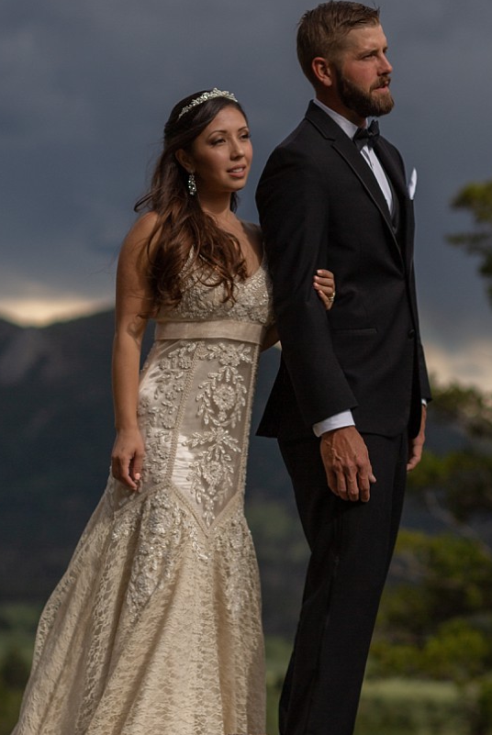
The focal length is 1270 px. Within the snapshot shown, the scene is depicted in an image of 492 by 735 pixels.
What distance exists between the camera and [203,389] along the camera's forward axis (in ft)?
14.2

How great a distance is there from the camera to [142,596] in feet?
13.8

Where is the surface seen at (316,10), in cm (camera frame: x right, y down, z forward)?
(24, -123, 433)

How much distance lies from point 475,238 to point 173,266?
1058cm

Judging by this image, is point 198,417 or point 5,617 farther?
point 5,617

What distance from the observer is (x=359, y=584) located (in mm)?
4081

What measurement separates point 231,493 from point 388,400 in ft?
2.07

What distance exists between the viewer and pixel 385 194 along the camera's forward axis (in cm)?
440

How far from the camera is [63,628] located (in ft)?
14.5

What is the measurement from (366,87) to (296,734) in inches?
83.7

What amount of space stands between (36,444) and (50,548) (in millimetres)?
8331

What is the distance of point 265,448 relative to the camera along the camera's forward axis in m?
49.5

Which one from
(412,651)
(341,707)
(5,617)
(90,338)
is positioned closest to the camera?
(341,707)

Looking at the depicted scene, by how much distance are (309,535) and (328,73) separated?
157 centimetres

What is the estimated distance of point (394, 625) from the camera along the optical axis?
1384 cm

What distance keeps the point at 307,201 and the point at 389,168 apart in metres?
0.50

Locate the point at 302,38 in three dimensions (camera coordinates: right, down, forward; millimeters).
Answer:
(196, -1144, 4369)

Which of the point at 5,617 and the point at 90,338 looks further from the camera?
the point at 90,338

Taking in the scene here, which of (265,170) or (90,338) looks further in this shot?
(90,338)

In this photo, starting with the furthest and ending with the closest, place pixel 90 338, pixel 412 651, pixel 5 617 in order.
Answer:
pixel 90 338 > pixel 5 617 > pixel 412 651

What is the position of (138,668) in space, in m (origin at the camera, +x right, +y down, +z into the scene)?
(-0.35, 0.98, 4.18)

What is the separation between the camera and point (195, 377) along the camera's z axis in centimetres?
433

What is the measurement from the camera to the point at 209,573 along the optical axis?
427 cm
